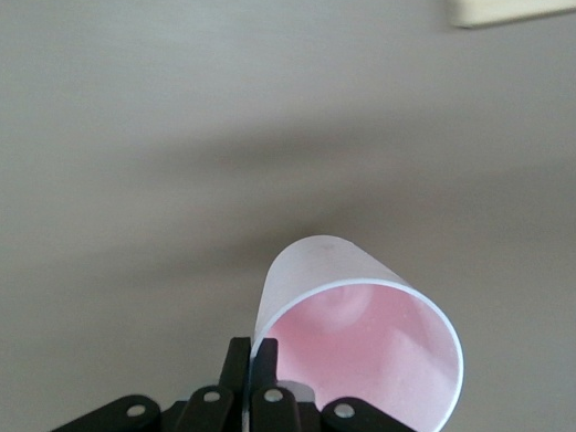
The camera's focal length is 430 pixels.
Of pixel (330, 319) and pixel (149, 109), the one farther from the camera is pixel (149, 109).
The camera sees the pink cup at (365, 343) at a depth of 0.231 m.
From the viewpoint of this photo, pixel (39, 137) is 0.301 m away.
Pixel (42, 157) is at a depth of 0.305 m.
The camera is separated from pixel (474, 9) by 0.300 m.
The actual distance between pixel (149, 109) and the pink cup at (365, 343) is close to 0.212 m.
